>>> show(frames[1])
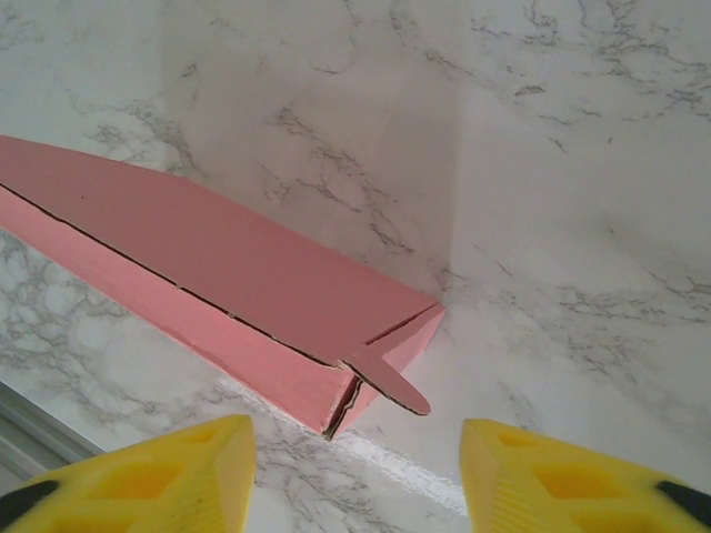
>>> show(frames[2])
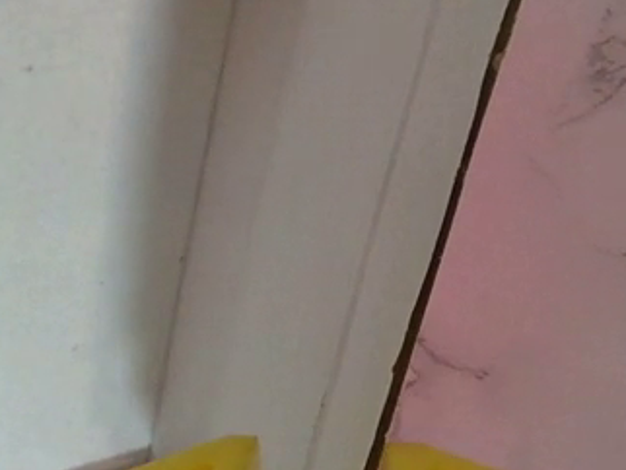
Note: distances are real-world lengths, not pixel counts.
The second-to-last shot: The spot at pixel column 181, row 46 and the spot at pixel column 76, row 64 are 0.10 m apart.
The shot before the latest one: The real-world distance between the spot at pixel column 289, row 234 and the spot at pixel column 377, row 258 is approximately 0.05 m.
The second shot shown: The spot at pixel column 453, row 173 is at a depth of 0.17 m.
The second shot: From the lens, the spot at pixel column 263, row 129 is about 0.22 m away.
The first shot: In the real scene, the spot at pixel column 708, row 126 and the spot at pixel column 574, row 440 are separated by 0.17 m, point to point.
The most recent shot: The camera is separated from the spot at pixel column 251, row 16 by 0.23 m.
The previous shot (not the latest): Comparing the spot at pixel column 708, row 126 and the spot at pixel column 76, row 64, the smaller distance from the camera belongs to the spot at pixel column 708, row 126.
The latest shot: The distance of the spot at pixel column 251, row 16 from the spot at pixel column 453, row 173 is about 0.09 m.
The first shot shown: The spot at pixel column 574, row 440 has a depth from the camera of 0.22 m.
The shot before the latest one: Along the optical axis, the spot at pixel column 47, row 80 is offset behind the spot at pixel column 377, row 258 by 0.09 m.
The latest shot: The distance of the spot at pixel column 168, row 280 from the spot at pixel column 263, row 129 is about 0.06 m.
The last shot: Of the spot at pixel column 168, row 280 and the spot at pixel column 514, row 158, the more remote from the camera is the spot at pixel column 168, row 280.
